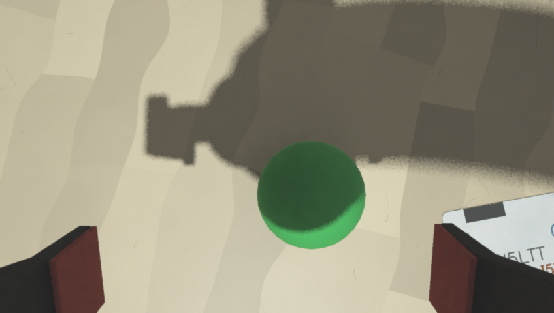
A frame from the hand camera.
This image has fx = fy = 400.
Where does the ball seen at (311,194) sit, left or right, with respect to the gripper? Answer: Right, as far as I can tell.
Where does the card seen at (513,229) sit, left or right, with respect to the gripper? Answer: Right, as far as I can tell.
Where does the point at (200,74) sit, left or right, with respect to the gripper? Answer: Left, as far as I can tell.
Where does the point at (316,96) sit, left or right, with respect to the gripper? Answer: Right, as far as I can tell.
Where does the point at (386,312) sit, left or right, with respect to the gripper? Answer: Right, as far as I can tell.
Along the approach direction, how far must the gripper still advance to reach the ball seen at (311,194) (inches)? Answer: Around 2.3 in to go.
